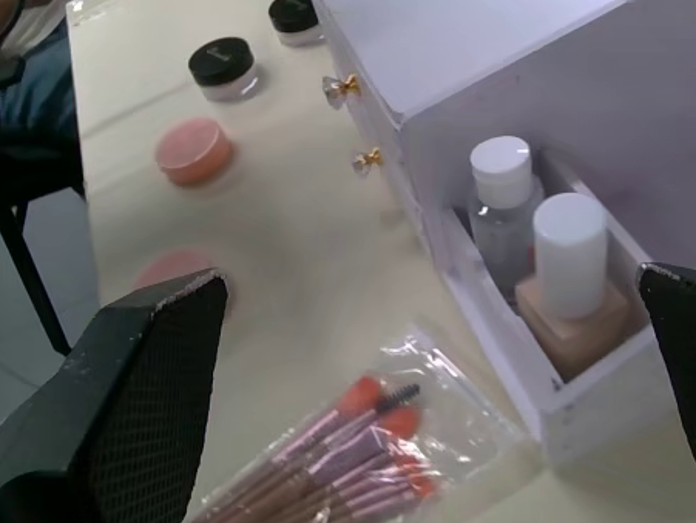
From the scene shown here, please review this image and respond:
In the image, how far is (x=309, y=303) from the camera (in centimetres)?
35.7

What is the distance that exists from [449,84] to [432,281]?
126mm

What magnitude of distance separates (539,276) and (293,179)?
0.238m

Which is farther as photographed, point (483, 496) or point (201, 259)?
point (201, 259)

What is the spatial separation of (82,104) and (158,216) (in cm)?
20.1

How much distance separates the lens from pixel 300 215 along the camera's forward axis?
15.82 inches

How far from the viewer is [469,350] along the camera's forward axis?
0.311 metres

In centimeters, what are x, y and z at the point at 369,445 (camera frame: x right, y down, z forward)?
(1.0, 8.7, 29.2)

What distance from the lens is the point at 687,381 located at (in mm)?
88

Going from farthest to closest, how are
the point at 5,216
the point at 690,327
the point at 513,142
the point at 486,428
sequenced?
the point at 5,216, the point at 486,428, the point at 513,142, the point at 690,327

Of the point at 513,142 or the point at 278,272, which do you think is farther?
the point at 278,272

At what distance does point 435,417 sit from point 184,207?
0.794 ft

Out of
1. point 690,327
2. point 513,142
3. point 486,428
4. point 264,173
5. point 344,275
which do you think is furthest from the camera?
point 264,173

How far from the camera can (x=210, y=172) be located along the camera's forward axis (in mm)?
445

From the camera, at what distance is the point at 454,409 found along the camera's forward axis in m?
0.294

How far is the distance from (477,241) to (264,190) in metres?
0.200

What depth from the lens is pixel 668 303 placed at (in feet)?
0.305

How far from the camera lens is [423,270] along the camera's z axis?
13.74 inches

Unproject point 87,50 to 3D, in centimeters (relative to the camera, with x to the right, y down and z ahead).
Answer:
(-27.2, -22.1, 63.1)

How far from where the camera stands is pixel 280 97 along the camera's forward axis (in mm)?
487

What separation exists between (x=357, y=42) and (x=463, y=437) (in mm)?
197

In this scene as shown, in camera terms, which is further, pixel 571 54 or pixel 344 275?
pixel 344 275

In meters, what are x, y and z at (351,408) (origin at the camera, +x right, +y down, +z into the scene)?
(0.002, 0.073, 0.306)
